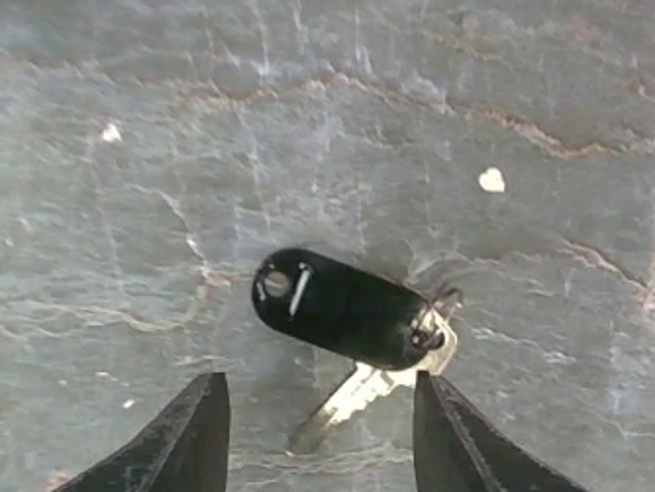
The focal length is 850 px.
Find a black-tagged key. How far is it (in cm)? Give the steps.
Location: (332, 304)
Edges: (256, 277), (438, 344)
Size in the image = √((438 − 256)² + (344 − 277)²) = 194 px
Physical size ≈ 5.1 cm
Distance = focal length × physical size ÷ size in the image = 850 × 5.1 ÷ 194 = 22.3 cm
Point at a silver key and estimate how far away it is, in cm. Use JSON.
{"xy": [373, 381], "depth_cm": 22.1}
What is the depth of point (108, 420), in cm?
21.0
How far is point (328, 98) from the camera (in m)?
0.21
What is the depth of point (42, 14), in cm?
20.2
